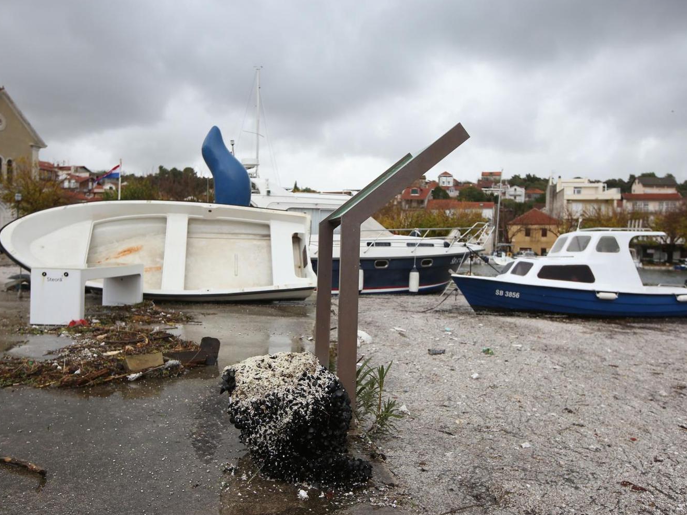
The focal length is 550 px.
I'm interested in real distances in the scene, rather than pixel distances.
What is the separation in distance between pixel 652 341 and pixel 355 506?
10016mm

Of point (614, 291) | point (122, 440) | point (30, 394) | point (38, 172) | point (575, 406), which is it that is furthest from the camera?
point (38, 172)

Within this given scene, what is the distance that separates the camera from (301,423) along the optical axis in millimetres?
3120

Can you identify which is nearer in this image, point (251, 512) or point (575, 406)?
point (251, 512)

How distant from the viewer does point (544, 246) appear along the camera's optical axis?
245 feet

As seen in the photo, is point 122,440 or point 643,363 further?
point 643,363

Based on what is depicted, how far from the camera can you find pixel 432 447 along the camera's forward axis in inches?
164

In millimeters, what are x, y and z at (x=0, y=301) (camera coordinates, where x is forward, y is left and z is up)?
(10171, 6331, -817)

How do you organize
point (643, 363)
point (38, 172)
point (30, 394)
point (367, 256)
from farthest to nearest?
point (38, 172) → point (367, 256) → point (643, 363) → point (30, 394)

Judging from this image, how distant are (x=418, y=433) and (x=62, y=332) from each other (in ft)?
16.3

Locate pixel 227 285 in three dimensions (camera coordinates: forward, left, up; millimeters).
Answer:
(11515, 2442, -579)

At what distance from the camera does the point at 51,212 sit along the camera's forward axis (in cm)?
1135

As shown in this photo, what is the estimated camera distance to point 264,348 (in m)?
6.71

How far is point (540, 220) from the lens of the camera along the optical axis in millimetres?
74688

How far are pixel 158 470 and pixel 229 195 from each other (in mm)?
9712

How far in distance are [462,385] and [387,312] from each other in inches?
295

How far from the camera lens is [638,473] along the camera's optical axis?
3911 mm

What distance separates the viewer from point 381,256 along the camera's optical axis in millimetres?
19269

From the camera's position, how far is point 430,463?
383cm

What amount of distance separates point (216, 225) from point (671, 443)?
9.35 metres

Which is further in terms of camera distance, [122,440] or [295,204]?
[295,204]

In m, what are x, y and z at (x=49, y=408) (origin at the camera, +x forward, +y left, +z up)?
(4.25, 2.27, -1.16)

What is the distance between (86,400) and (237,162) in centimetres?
898
